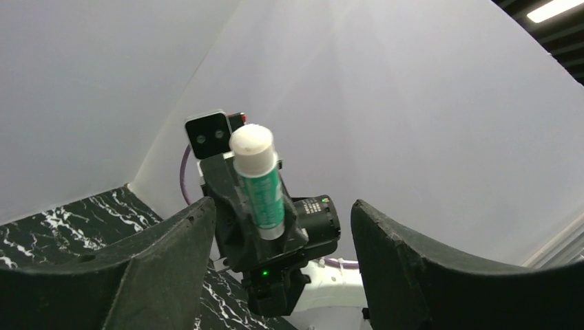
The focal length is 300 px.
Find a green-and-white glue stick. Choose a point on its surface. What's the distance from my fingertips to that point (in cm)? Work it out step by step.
Where the fingertips would meet: at (281, 203), depth ~ 14.9 cm
Green-and-white glue stick: at (252, 137), depth ~ 12.2 cm
Ahead = object depth - fingertip depth = 12.2 - 14.9 = -2.7 cm
Right of the fingertips ~ -1.2 cm
Down from the fingertips ~ -3.0 cm
Distance = sqrt(ahead**2 + right**2 + down**2) = sqrt((-2.7)**2 + (-1.2)**2 + (-3.0)**2) = 4.2 cm
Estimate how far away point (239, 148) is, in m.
0.122
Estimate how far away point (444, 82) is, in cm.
70.3
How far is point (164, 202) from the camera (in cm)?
92.1
